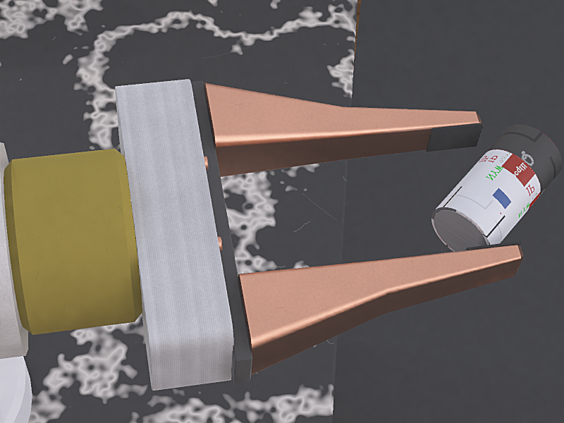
What's the camera's distance to the battery seen at (498,189), in centimeters?
Answer: About 46.0 cm
Which is at a greater distance from the camera, the point at (402,225) or the point at (373,316)?
Answer: The point at (402,225)
Please report the distance between the lens and the point at (5,365). Report lengths in centimeters.
Answer: About 75.7 cm
I'm trying to tell which is farther from the camera, the point at (508,224) or the point at (362,364).
Answer: The point at (362,364)
Of the two, the point at (544,170) and the point at (546,82), which is closest to the camera?
Answer: The point at (544,170)
